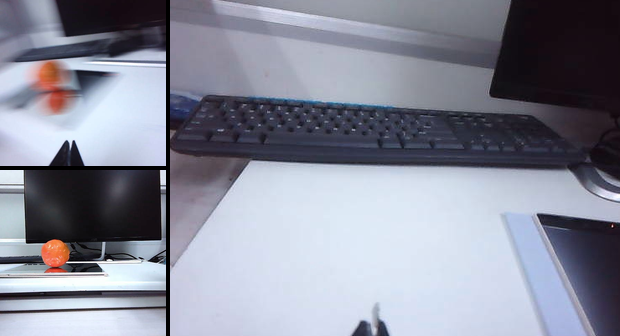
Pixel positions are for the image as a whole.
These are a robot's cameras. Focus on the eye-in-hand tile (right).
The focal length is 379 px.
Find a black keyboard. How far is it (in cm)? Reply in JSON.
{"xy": [370, 132], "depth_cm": 41.1}
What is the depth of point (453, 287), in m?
0.26
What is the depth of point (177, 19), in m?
0.51
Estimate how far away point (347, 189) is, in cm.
34.6
